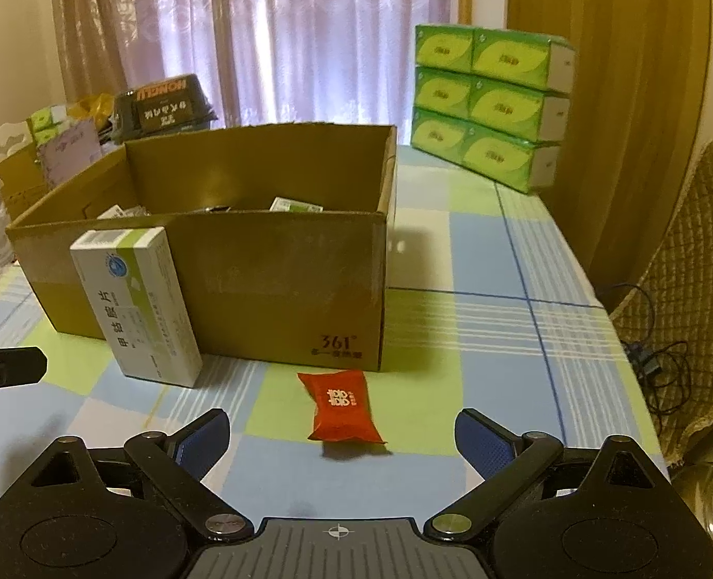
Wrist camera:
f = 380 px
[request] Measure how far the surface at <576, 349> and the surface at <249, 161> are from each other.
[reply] ~379 mm
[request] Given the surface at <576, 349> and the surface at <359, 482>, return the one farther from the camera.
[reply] The surface at <576, 349>
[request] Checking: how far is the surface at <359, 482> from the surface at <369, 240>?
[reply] ~141 mm
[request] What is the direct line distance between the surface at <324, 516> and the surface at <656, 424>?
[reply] ~707 mm
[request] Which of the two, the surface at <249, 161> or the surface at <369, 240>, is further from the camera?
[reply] The surface at <249, 161>
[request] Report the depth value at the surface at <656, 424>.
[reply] ~543 mm
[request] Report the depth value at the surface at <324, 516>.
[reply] ~191 mm
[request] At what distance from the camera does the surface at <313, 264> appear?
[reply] ~225 mm
